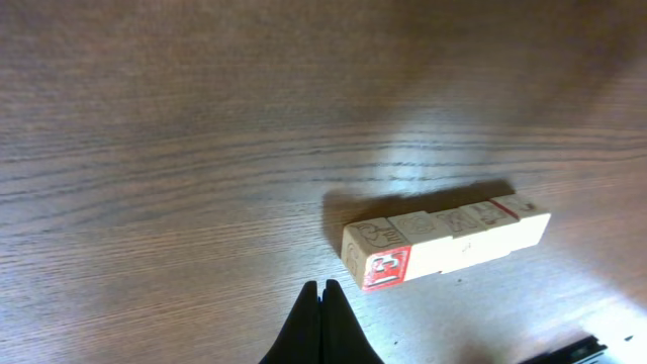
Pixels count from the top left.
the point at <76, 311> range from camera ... 0.163 metres
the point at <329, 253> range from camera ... 0.210 metres
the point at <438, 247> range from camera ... 0.201 metres
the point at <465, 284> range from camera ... 0.291 metres
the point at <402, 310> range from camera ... 0.272 metres
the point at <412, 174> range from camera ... 0.208 metres
